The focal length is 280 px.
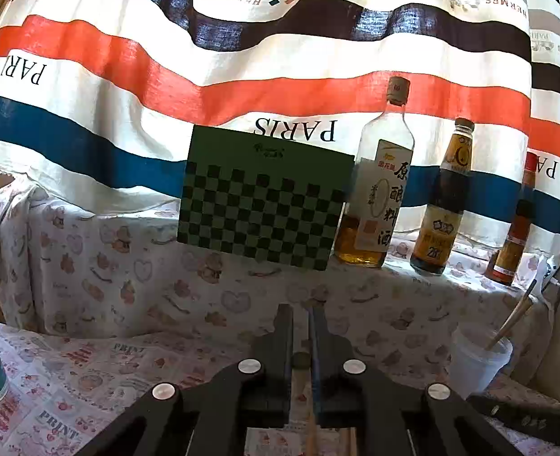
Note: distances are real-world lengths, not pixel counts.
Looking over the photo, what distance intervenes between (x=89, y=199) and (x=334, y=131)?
1.158 feet

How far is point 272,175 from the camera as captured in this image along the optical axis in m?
0.279

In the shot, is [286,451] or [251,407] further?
[286,451]

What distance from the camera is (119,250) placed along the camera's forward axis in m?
0.325

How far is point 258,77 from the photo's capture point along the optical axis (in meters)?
0.322

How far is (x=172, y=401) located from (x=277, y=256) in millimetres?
247

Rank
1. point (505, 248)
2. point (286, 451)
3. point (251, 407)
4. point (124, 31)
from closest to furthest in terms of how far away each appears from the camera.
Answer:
point (251, 407), point (286, 451), point (124, 31), point (505, 248)

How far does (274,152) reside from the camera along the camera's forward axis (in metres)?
0.273

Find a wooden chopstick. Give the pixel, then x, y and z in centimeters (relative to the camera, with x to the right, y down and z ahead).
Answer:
(309,444), at (2.6, 21.2, 21.0)

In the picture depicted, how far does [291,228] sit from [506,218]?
0.322m

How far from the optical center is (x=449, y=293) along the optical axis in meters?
0.335

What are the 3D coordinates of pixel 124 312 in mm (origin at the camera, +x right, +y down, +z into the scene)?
(-220, 115, 330)

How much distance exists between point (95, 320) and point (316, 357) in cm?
41.7

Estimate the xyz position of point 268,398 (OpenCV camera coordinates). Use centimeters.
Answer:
(-0.4, 4.7, 6.6)

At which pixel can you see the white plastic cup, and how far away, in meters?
[477, 368], 0.245 meters

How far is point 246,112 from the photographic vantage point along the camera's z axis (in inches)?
14.34

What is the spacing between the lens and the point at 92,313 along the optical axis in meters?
0.347

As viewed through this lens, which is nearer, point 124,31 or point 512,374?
point 124,31

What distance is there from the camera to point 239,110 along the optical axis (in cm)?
35.5

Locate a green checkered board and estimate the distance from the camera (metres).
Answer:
(262, 201), 0.287 metres
